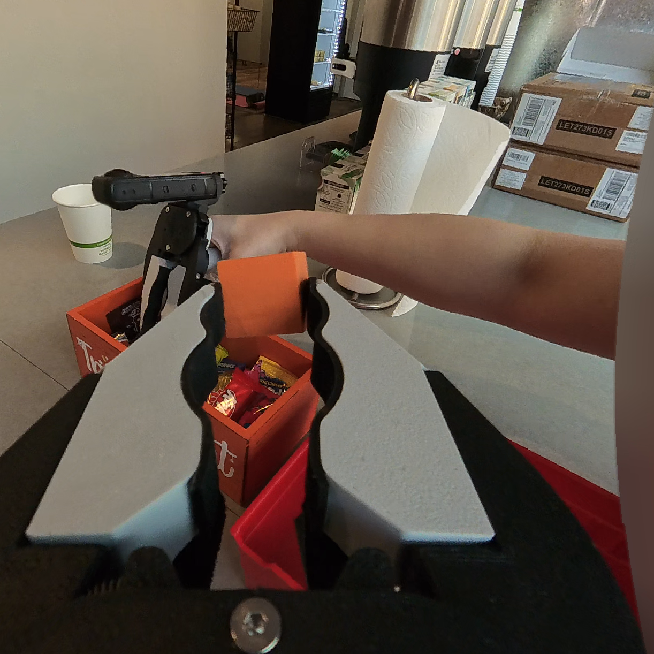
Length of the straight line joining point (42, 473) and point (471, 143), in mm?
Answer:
Best guess: 641 mm.
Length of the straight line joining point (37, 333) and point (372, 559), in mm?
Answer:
Best guess: 615 mm.
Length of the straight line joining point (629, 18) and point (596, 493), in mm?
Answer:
Best guess: 2080 mm.
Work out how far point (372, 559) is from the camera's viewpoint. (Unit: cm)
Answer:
6.1 cm.
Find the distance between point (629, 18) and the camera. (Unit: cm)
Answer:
Estimated at 175.9 cm.
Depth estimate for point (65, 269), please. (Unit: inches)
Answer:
The depth is 25.8 in.
